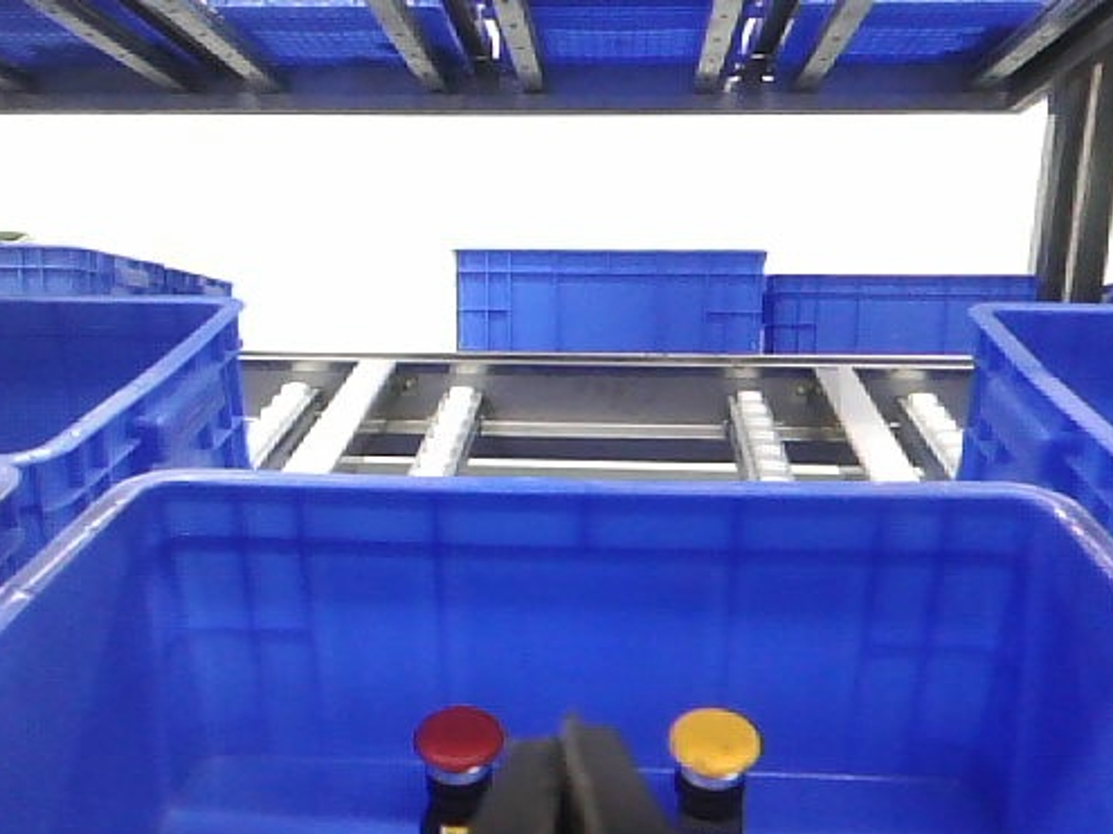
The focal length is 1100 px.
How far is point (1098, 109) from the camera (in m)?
1.776
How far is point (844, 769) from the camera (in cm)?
55.8
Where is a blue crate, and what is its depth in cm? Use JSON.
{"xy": [527, 302], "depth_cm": 154.0}
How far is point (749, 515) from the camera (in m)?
0.502
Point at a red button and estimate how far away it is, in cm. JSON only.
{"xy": [462, 740], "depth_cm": 47.4}
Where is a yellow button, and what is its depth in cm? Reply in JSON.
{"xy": [716, 742], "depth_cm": 46.8}
